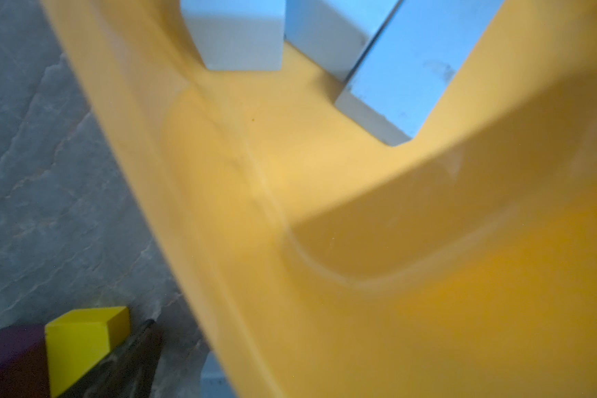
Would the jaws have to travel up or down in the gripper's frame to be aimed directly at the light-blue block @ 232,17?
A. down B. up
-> B
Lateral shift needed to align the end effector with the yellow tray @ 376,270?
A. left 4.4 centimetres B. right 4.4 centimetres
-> B
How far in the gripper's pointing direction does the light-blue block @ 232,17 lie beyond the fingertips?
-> 1.8 centimetres
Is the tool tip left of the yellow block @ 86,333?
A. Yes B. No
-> B
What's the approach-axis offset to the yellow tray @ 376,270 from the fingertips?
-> 0.7 centimetres
